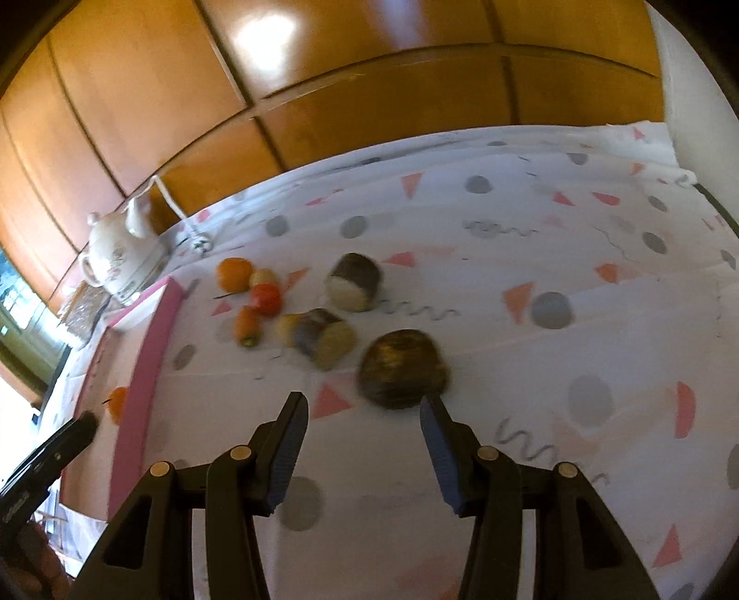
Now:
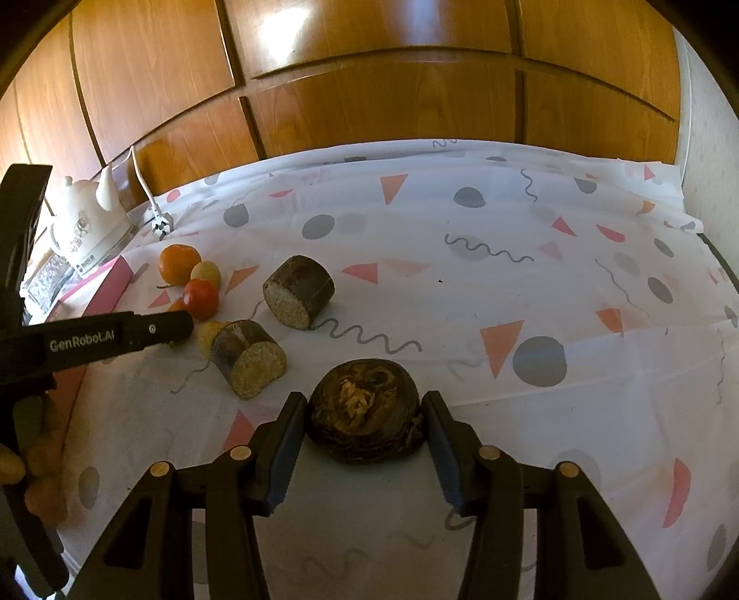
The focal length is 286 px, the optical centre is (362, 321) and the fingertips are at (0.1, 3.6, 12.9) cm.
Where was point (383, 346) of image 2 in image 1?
[428, 316]
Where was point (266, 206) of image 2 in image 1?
[303, 214]
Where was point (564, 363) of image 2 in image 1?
[570, 310]
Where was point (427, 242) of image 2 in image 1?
[449, 228]
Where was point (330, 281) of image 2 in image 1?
[378, 270]
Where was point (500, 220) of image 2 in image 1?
[507, 201]
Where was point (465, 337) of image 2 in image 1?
[490, 300]
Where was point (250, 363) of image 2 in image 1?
[328, 340]
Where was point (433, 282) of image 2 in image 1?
[459, 261]
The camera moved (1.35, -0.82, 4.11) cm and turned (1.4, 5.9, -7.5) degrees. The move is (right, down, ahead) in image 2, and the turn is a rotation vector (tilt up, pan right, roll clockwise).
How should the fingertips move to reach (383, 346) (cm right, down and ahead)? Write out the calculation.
In image 1: (428, 316)
Lens distortion: too large to triangulate
Depth ≈ 14.5 cm
Right of the camera = (x - centre x) × depth / focal length = (383 - 362) × 14.5 / 286 = 1.1 cm
Down from the camera = (y - centre y) × depth / focal length = (346 - 321) × 14.5 / 286 = 1.3 cm
Offset = (right, down, depth) - fingertips = (1.1, 1.3, 14.5) - (0.1, 3.6, 12.9) = (1.0, -2.3, 1.6) cm
Would closing now pinch that exact spot? no
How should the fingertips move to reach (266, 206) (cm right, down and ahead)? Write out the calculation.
In image 1: (303, 214)
Lens distortion: too large to triangulate
Depth ≈ 25.5 cm
Right of the camera ≈ -9.5 cm
Down from the camera ≈ -11.5 cm
Offset = (right, down, depth) - fingertips = (-9.5, -11.5, 25.5) - (0.1, 3.6, 12.9) = (-9.6, -15.1, 12.6) cm
Would closing now pinch that exact spot? no
